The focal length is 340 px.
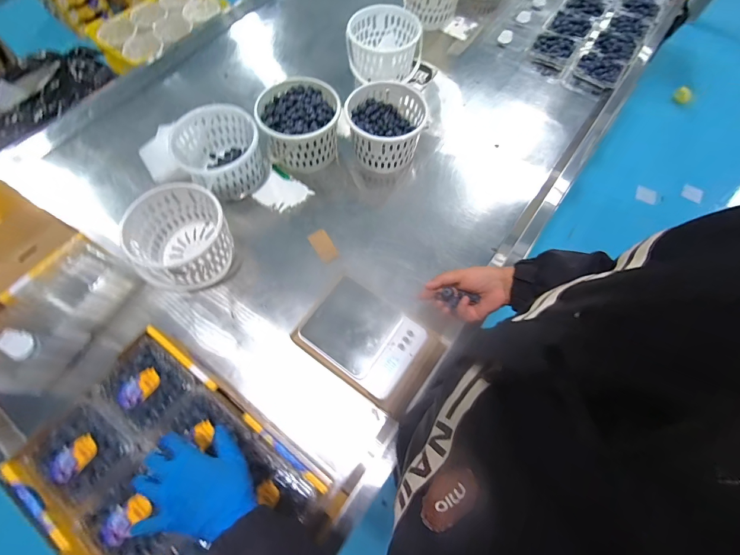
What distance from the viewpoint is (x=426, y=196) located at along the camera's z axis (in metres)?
0.846

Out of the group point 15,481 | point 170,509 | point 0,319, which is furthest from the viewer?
point 0,319

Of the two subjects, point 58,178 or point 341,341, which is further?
point 58,178

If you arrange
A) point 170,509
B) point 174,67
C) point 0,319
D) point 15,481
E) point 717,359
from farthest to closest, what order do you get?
point 174,67 > point 0,319 > point 15,481 > point 170,509 > point 717,359

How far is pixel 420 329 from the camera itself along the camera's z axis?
58.6 cm

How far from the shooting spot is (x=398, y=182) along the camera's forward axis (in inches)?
33.80

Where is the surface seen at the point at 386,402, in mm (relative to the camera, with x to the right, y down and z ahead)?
(26, 201, 546)

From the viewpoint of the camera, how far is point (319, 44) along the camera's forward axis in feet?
3.821

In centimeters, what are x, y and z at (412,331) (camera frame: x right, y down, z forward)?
(7.3, 9.4, 58.5)

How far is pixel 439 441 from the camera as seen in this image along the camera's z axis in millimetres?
258

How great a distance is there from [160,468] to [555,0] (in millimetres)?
1647

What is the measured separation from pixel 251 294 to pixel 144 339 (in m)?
0.192

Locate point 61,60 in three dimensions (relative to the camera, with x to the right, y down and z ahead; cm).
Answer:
(-141.4, -99.6, 155.2)

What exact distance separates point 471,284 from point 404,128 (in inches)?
18.76

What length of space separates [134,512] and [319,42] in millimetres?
1336

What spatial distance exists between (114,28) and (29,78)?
568mm

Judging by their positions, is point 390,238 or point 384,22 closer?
point 390,238

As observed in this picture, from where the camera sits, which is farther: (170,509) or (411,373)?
(411,373)

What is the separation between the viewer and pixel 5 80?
4.527ft

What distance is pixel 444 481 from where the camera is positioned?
22.4 cm

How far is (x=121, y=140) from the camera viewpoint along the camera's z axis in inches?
35.09

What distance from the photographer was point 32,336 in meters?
0.573

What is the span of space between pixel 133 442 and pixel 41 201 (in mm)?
857
